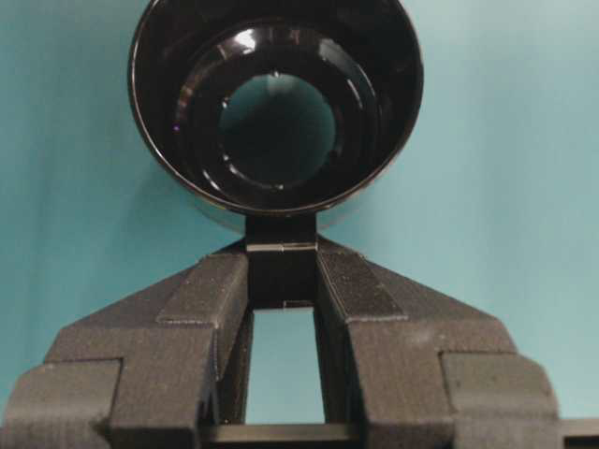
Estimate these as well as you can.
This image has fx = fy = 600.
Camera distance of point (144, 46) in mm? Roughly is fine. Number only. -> 140
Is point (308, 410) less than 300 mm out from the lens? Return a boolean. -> True
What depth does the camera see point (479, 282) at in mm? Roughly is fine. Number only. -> 212
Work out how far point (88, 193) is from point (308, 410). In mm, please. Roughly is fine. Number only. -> 108
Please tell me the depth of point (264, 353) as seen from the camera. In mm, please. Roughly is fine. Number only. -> 203
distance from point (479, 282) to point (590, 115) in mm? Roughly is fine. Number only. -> 80
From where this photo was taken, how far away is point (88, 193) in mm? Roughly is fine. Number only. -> 211
